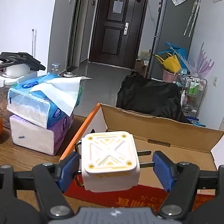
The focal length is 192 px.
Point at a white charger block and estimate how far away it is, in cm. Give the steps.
Pixel: (110, 161)
Endpoints: (80, 163), (139, 159)
Size in pixels = √((139 − 80)² + (163 − 159)²) = 59 px
Actual size ≈ 4.1 cm
Distance from the camera = focal length × actual size ÷ size in pixels = 192 × 4.1 ÷ 59 = 13.3 cm
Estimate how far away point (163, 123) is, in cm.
43.9
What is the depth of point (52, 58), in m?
2.64
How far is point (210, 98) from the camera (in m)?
1.69
